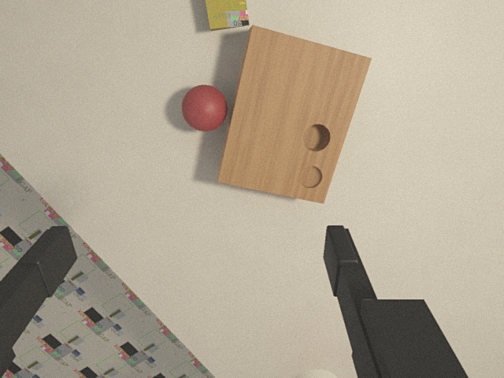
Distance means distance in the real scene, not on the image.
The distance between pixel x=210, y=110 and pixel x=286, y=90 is 8.1 cm.
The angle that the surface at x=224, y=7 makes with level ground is 31 deg.
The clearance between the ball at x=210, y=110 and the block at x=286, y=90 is 0.5 cm.
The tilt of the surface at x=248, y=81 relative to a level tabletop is 0 deg.
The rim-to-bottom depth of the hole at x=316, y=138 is 1.6 cm.
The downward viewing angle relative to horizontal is 70 deg.
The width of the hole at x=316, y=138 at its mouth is 3.0 cm.
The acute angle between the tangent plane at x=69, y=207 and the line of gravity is 90 deg.
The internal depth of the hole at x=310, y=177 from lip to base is 0.5 cm.
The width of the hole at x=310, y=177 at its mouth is 2.7 cm.
